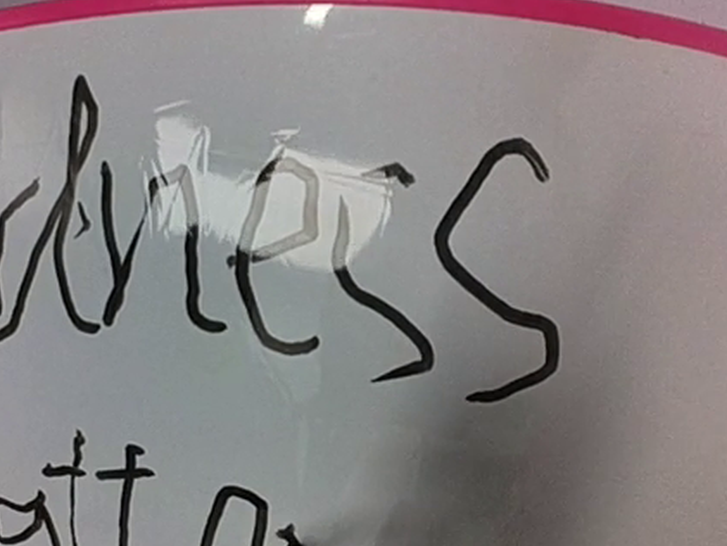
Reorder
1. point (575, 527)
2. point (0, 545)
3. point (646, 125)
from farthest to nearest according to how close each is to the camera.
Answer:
1. point (0, 545)
2. point (575, 527)
3. point (646, 125)

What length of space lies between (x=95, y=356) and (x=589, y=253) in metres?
0.121

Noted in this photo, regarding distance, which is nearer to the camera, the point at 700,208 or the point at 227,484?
the point at 700,208

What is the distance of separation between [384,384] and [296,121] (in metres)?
0.061

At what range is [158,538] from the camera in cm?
15.1

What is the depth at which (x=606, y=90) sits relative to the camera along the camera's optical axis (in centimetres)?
11.5

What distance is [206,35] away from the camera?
121 mm

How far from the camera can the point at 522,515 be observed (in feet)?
0.446

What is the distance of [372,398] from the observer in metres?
0.134

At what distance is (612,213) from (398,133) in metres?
0.048

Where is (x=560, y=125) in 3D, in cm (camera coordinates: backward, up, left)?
(-11.7, 3.1, -4.1)

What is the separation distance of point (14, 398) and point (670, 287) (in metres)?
0.173

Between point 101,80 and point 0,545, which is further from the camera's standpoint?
point 0,545

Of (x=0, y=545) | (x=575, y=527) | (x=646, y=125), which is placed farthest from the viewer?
(x=0, y=545)

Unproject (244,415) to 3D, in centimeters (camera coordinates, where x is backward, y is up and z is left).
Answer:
(-13.9, -3.4, 2.9)

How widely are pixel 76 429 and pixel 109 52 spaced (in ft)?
0.328

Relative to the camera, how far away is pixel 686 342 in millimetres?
123

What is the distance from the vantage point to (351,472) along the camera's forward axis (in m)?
0.139

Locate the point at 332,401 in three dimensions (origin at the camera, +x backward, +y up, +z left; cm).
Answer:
(-13.5, -3.0, 0.7)

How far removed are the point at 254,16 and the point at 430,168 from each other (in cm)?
5.0

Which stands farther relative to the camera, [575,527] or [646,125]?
[575,527]

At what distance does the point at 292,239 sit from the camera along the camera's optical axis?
12.9 cm

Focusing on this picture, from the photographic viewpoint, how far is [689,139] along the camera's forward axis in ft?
0.375
